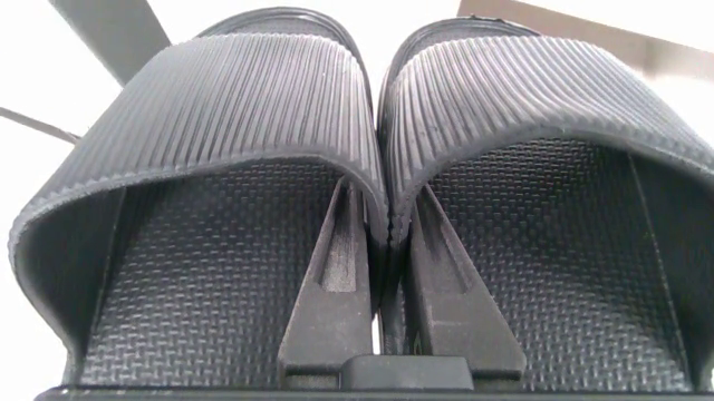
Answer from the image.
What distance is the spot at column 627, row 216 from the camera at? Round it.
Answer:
Approx. 6 inches.
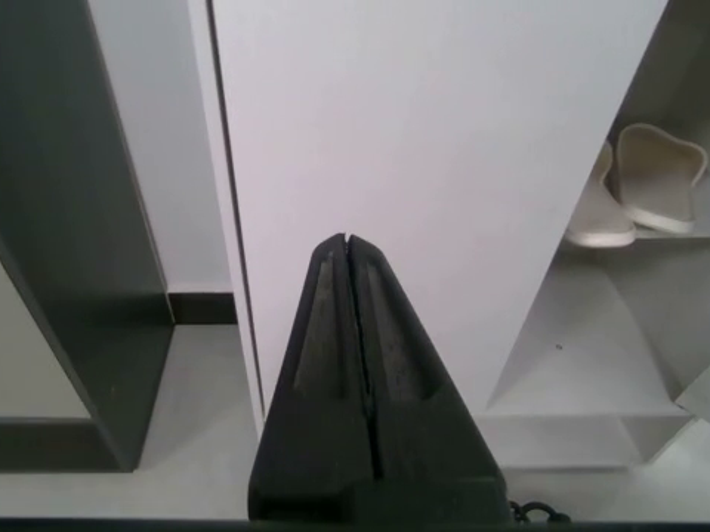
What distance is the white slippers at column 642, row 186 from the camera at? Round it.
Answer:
Approx. 20 inches.
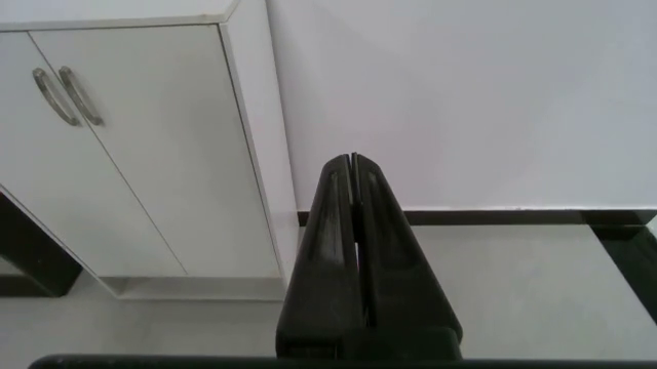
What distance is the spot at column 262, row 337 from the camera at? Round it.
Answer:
Approx. 34 inches.
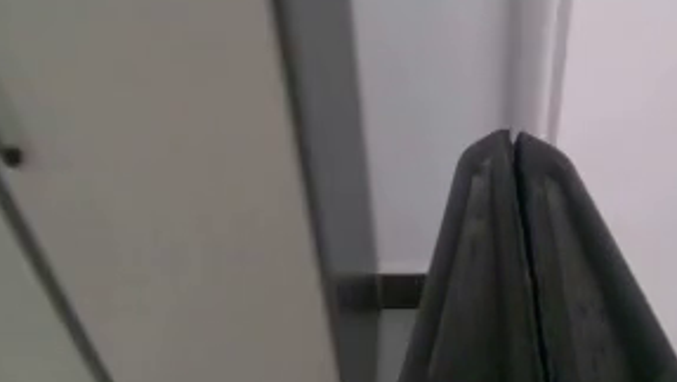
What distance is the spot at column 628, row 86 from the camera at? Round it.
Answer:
Approx. 20 inches.
